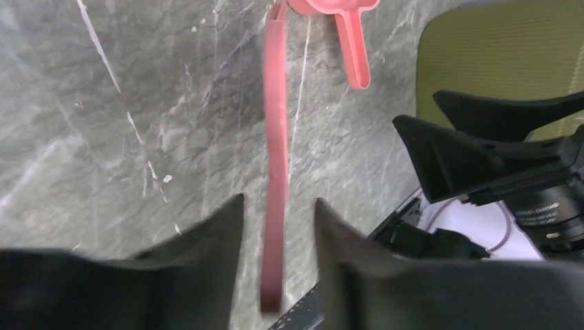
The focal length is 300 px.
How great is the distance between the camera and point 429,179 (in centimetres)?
25.3

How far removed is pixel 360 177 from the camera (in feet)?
1.475

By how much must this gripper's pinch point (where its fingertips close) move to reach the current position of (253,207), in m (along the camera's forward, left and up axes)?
(0.170, 0.035, -0.026)

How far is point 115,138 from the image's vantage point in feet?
0.699

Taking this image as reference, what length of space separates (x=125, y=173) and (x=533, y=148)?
0.941 ft

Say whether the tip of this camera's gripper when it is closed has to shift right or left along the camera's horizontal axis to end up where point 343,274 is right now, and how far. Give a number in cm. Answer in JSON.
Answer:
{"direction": "right", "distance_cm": 1.6}

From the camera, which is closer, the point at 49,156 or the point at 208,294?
the point at 208,294

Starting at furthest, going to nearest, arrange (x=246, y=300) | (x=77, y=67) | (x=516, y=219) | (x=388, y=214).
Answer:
(x=388, y=214) → (x=246, y=300) → (x=516, y=219) → (x=77, y=67)

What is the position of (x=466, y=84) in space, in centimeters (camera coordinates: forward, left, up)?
(43.7, -26.0, 12.3)

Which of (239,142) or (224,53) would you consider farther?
(239,142)

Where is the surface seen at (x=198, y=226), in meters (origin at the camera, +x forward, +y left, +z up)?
(0.100, 0.031, -0.020)

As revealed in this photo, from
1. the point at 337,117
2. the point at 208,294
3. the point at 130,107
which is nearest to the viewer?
the point at 208,294

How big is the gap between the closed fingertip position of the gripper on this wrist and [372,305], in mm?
105

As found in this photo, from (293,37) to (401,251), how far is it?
0.415 m

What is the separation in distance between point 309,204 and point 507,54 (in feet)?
1.069

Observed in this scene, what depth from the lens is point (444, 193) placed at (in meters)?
0.246

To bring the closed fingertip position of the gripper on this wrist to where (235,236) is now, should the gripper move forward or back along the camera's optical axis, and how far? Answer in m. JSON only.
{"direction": "back", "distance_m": 0.032}

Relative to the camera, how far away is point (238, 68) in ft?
0.875

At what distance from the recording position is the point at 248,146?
0.295m

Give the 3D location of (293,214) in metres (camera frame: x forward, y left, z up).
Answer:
(0.365, -0.002, -0.058)

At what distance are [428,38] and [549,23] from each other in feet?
0.481

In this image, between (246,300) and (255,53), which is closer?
(255,53)

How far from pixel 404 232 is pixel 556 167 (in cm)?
37.9

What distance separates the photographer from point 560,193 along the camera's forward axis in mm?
216

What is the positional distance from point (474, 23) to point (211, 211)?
444 mm

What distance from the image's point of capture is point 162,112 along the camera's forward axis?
23.1 centimetres

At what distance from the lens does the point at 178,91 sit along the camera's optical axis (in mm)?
235
